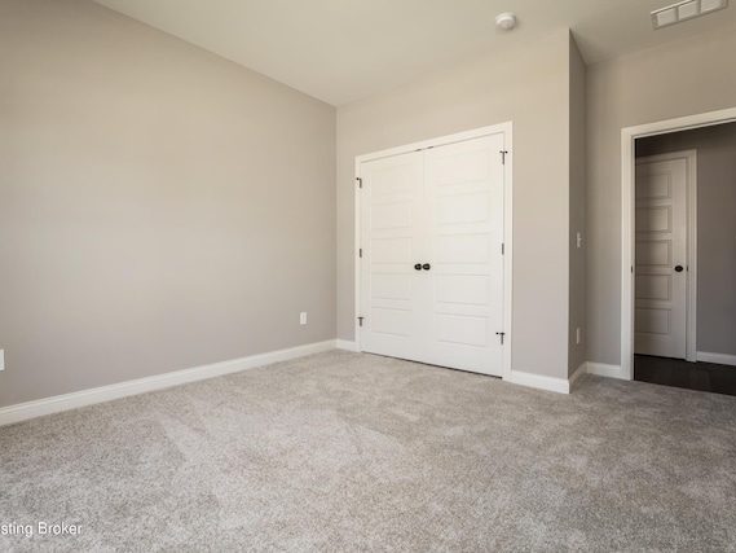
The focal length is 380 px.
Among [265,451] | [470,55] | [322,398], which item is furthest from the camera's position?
[470,55]

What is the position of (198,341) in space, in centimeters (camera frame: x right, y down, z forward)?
(-141, 54, 314)

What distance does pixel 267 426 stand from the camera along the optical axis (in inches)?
88.3

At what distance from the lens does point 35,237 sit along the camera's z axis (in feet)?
7.52

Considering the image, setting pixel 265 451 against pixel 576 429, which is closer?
pixel 265 451

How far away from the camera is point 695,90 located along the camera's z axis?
3082mm

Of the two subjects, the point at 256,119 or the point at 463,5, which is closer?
the point at 463,5

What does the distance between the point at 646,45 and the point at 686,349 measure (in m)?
2.91

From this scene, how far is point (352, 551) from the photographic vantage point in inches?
49.9

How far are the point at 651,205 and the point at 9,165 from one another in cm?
551

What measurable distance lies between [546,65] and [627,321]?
2.19m

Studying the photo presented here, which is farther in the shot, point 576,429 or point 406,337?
point 406,337

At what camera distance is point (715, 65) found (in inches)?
118

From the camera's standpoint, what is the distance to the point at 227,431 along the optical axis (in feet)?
7.09

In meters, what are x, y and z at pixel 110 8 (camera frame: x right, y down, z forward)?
(-1.78, -1.85, 2.58)

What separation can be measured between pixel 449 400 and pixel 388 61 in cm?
286

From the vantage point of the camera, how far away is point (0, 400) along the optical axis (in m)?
2.19

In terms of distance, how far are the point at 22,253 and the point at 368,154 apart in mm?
3048

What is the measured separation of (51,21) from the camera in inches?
92.1

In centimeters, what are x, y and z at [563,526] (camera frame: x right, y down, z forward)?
(70, 90, 142)

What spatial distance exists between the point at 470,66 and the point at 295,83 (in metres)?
1.65

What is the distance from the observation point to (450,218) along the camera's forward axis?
3572 millimetres

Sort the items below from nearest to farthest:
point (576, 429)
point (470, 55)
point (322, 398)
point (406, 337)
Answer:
1. point (576, 429)
2. point (322, 398)
3. point (470, 55)
4. point (406, 337)
